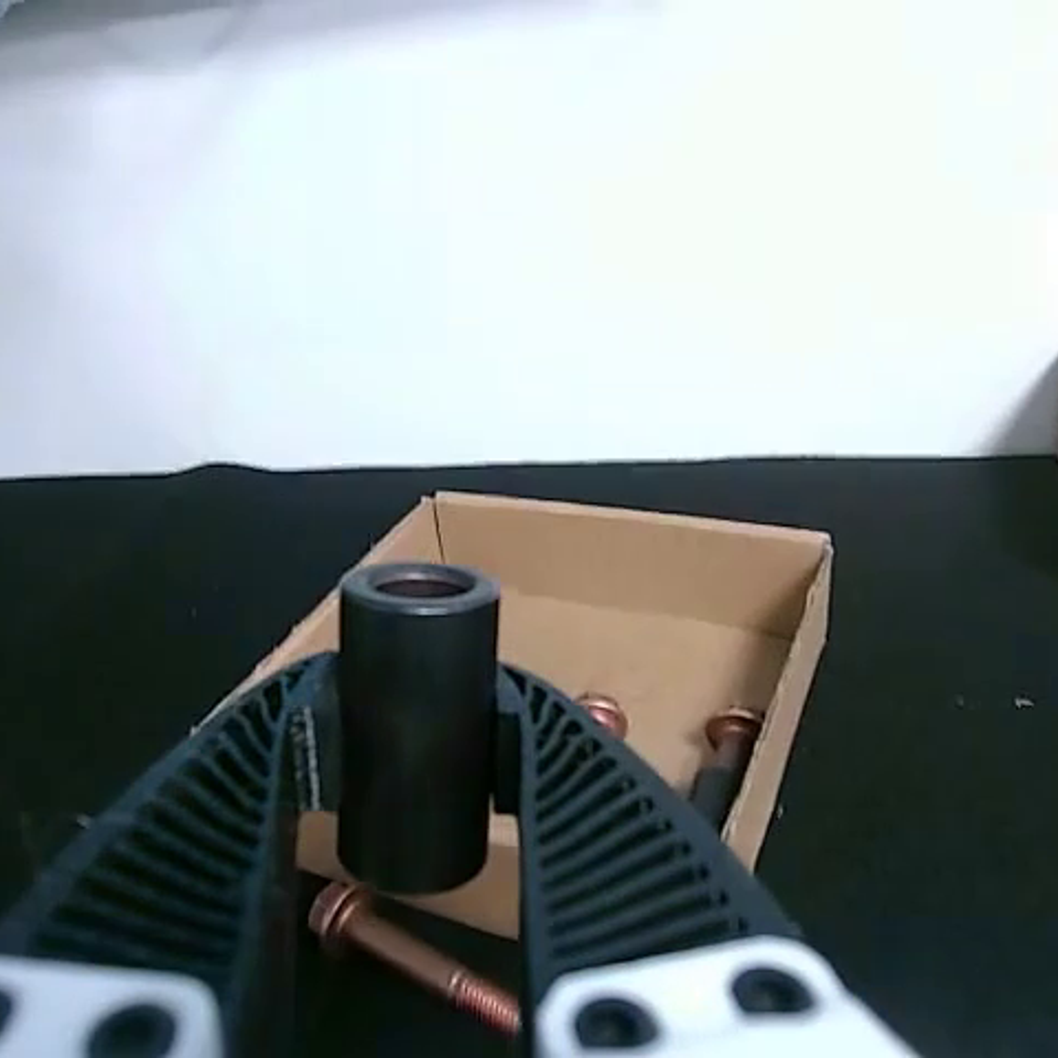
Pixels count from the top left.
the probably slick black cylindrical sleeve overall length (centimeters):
4.1
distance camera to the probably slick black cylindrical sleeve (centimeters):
11.8
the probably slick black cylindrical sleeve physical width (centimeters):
1.8
